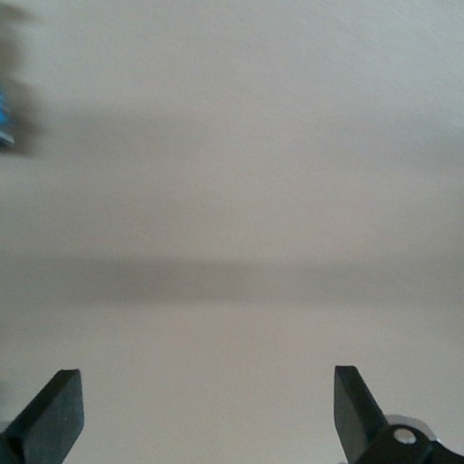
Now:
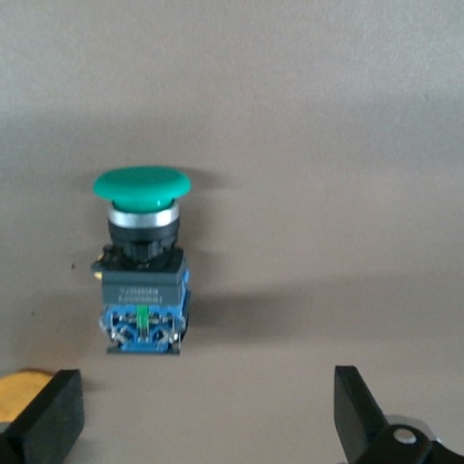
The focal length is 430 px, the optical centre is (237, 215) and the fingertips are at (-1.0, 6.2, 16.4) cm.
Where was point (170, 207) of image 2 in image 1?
out of view
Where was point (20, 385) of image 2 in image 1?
out of view
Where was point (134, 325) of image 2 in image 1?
out of view
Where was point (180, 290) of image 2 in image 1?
out of view
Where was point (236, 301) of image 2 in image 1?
[48, 129]
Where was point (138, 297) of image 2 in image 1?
out of view
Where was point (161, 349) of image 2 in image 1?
out of view
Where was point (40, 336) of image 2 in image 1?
out of view
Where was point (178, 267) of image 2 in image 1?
out of view
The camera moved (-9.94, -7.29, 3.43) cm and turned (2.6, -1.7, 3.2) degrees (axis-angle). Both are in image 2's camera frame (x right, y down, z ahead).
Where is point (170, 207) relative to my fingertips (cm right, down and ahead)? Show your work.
In image 1: out of view, so can't triangulate
Depth ~ 17.4 cm
Right of the camera = (x - centre x) * depth / focal length = (170 - 237) * 17.4 / 430 = -2.7 cm
Down from the camera = (y - centre y) * depth / focal length = (207 - 215) * 17.4 / 430 = -0.3 cm
From the fingertips = (right, down, depth) - fingertips = (-2.7, -0.3, 17.4) - (-1.0, 6.2, 16.4) = (-1.7, -6.5, 1.0) cm
Would closing now pinch that exact spot? no
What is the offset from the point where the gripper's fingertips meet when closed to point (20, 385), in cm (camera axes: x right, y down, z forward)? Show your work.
In image 1: out of view, so can't triangulate
Depth ~ 20.8 cm
Right of the camera = (x - centre x) * depth / focal length = (20 - 237) * 20.8 / 430 = -10.5 cm
Down from the camera = (y - centre y) * depth / focal length = (385 - 215) * 20.8 / 430 = 8.2 cm
From the fingertips = (right, down, depth) - fingertips = (-10.5, 8.2, 20.8) - (-1.0, 6.2, 16.4) = (-9.5, 2.0, 4.4) cm
Would closing now pinch that exact spot? no
